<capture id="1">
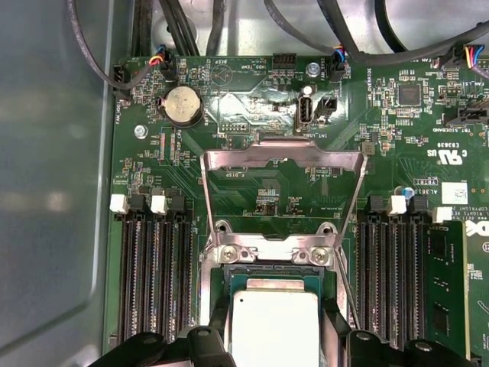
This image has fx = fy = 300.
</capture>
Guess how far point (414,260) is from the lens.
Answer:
15.2 cm.
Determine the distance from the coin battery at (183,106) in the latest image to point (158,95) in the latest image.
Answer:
1.9 cm.
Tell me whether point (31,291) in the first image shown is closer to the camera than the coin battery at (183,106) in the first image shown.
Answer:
Yes.
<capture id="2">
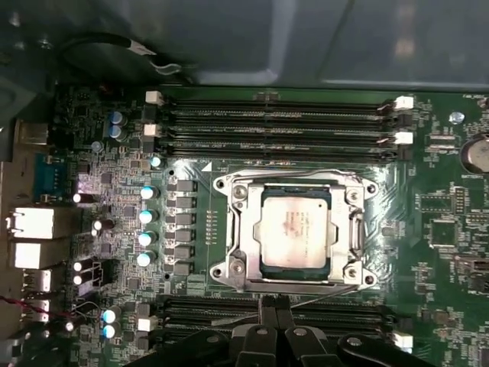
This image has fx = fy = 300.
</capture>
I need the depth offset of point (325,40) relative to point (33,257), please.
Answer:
-2.9 cm.
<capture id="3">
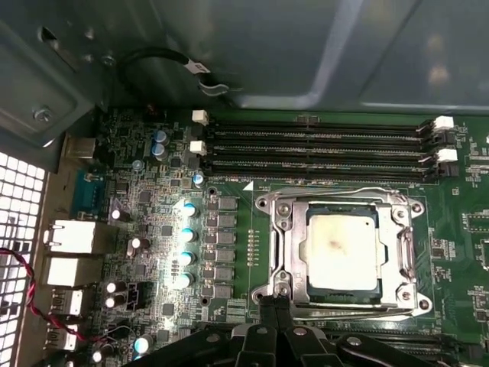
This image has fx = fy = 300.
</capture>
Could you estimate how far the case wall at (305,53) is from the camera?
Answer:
15.2 cm.
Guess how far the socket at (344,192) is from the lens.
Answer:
18.5 cm.
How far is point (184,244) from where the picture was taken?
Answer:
18.6 cm.
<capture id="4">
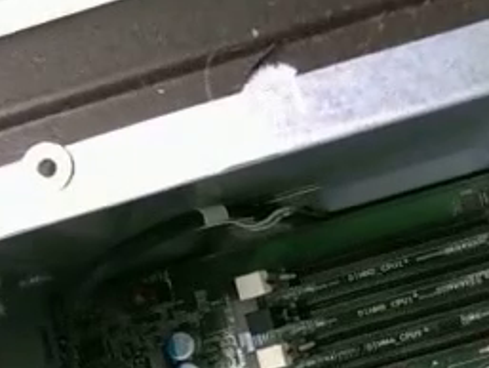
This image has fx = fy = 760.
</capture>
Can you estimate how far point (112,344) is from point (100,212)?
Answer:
15.8 cm.
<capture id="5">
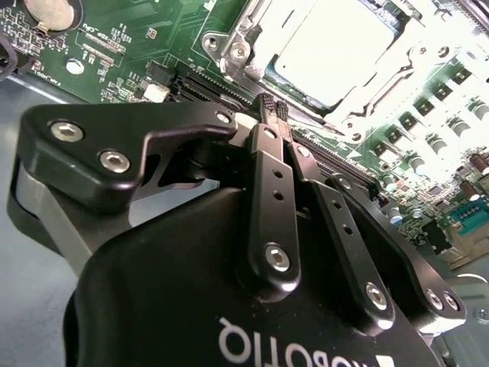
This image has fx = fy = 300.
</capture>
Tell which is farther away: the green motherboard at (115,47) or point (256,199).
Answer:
The green motherboard at (115,47).
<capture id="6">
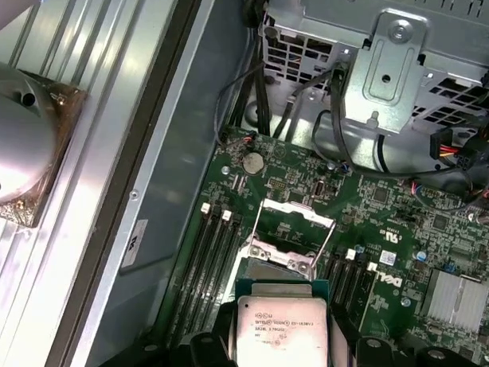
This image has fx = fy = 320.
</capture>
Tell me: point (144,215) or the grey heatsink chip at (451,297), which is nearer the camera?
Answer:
Point (144,215).
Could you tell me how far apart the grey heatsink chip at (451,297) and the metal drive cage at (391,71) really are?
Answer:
20.1 cm.
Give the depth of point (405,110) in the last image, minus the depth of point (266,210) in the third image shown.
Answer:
3.2 cm.
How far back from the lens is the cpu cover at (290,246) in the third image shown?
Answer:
17.8 cm.
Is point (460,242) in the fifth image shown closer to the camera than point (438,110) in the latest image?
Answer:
Yes.
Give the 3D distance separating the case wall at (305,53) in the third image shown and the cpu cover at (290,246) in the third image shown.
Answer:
10.5 cm.
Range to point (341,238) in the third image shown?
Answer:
17.6 cm.
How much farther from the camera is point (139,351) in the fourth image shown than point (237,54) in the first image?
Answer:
4.0 cm.
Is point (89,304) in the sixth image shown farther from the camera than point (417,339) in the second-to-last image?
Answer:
Yes.
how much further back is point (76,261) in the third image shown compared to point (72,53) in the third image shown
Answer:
2.6 cm.
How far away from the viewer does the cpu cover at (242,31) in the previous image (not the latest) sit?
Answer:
13.3 cm.
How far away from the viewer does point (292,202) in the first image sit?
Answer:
16.2 cm.
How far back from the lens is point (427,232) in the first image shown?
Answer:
14.9 cm.
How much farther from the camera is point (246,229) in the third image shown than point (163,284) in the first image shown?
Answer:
2.7 cm.
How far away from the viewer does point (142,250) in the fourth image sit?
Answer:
17.3 cm.
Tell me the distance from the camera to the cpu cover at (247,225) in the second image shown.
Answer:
18.5 cm.
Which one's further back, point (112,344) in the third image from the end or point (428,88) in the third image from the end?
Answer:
Point (112,344) in the third image from the end.
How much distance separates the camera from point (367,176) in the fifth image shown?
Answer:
19.0 cm.
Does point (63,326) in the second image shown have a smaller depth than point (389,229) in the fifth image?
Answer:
No.
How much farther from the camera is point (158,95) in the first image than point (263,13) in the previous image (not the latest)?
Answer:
4.3 cm.
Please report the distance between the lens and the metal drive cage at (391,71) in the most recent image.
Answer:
22.2 cm.
